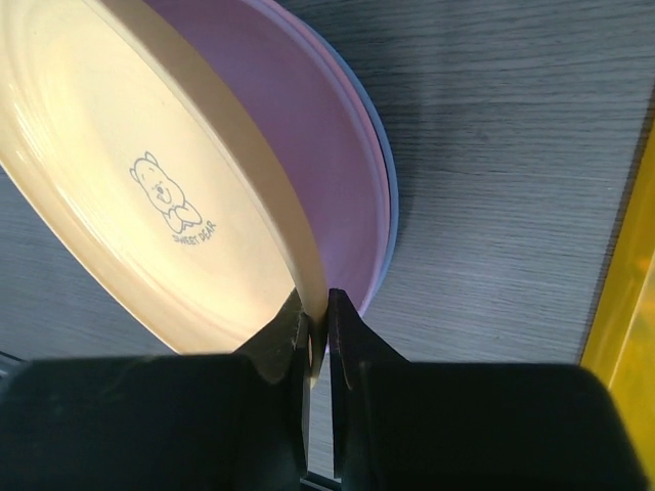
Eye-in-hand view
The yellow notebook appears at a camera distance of 17 centimetres.
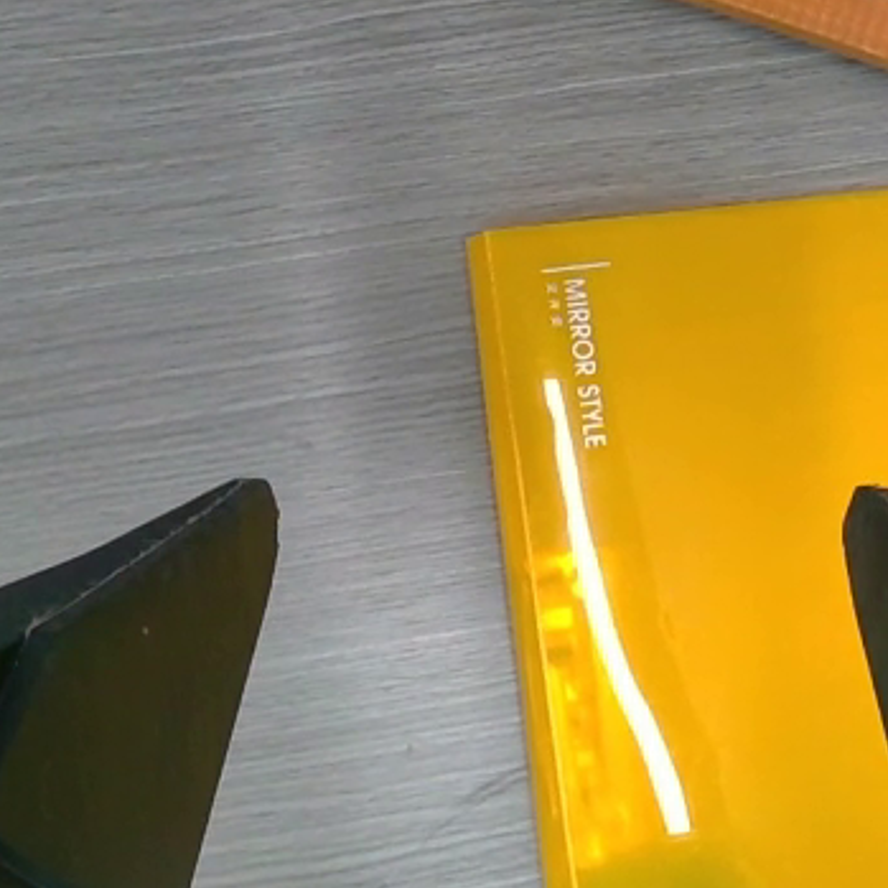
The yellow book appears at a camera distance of 31 centimetres.
